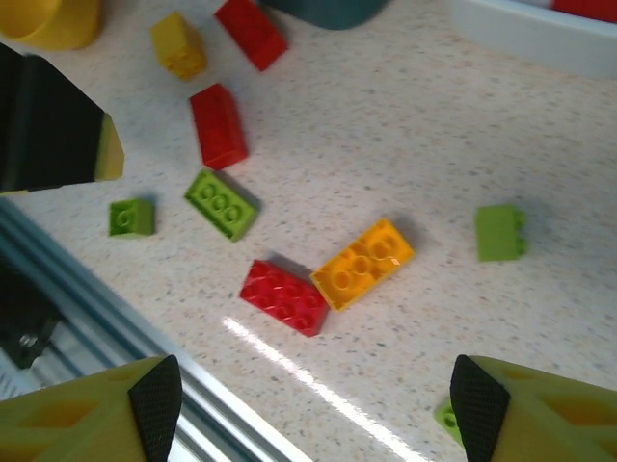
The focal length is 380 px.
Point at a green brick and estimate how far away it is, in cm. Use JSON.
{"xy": [208, 194], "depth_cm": 31.5}
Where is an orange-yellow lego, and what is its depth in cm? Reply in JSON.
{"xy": [380, 250], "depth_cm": 24.6}
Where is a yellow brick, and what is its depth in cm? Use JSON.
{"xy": [178, 45], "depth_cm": 31.6}
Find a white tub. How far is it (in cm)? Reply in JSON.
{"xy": [573, 43], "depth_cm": 19.5}
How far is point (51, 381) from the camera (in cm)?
36.4
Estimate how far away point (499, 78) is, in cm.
25.1
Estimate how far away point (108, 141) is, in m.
0.19
